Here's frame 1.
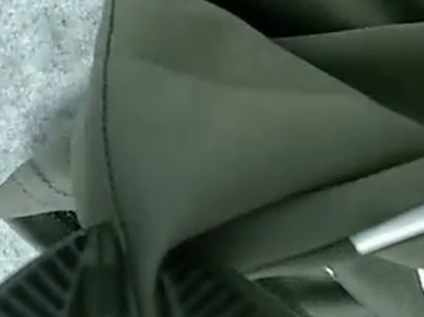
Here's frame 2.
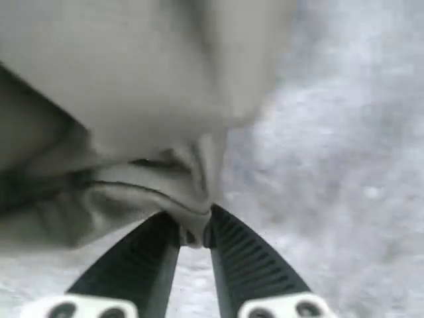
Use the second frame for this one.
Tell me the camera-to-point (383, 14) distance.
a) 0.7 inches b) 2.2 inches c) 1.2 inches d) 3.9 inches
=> d
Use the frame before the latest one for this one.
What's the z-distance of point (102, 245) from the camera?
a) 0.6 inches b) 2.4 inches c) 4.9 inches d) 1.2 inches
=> c
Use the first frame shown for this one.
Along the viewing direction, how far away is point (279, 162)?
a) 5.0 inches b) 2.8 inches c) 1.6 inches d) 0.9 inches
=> a
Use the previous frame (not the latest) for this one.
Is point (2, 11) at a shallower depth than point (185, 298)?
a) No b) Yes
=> a
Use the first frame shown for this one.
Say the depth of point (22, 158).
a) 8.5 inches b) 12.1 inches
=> a
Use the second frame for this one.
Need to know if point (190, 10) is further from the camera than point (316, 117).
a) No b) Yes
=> a
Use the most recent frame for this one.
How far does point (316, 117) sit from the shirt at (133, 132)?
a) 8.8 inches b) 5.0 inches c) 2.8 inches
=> c
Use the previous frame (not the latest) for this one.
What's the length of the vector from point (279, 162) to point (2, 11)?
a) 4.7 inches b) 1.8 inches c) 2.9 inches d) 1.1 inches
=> a
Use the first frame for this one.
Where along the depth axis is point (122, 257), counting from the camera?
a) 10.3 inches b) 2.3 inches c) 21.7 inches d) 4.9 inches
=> d
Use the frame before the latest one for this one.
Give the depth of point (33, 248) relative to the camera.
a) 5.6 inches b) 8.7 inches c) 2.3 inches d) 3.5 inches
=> b
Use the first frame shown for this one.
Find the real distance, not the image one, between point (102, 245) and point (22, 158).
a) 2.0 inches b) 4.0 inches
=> b
